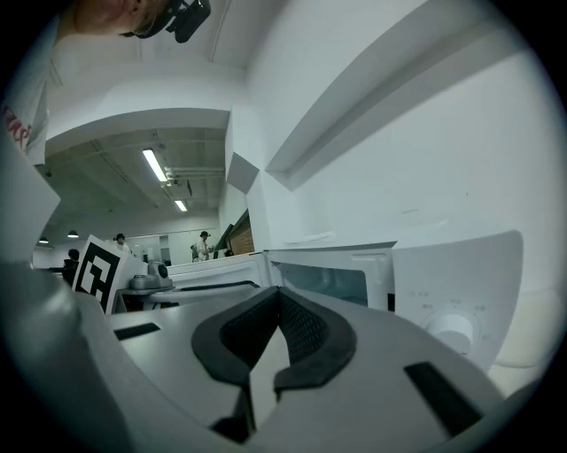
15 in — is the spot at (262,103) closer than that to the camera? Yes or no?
No.
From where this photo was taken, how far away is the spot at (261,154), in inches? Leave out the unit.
32.6
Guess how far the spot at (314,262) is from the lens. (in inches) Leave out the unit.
8.5
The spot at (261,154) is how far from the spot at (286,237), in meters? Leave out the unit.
0.563
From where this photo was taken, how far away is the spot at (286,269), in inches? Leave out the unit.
15.9
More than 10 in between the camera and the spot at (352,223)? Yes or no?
Yes.
